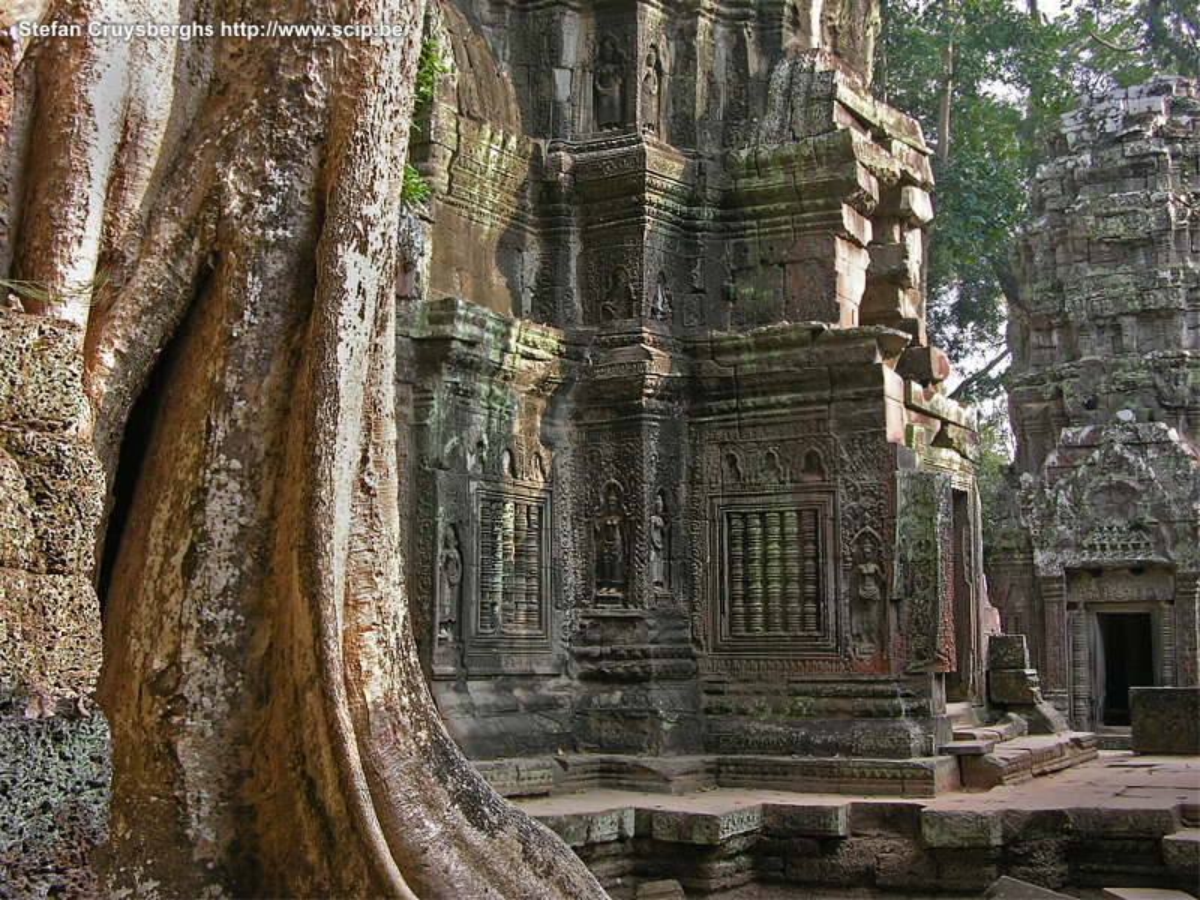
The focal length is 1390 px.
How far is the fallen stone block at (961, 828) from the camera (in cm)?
664.8
